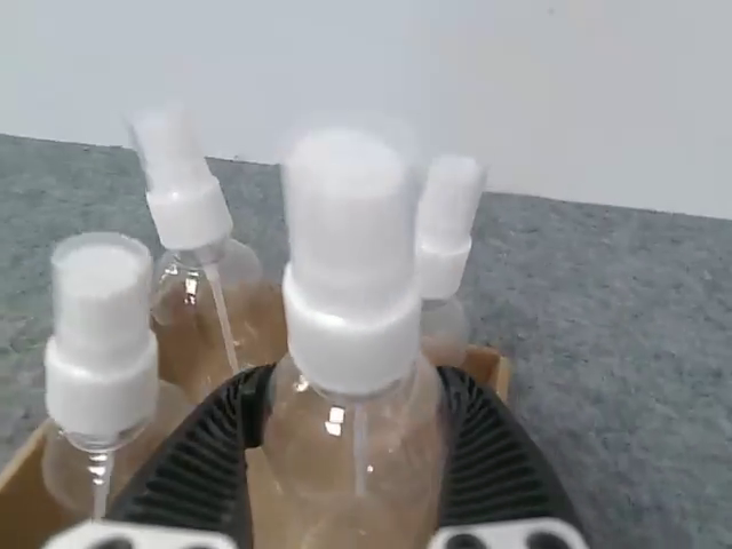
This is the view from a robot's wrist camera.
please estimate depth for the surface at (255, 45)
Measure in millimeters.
365 mm

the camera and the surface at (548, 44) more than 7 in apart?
Yes

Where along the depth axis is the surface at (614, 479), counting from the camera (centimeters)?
23.4 cm

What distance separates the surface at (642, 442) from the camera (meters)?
0.250 m

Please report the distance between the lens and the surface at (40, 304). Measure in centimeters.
27.8 cm

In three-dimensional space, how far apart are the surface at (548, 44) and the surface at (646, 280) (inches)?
6.5 in

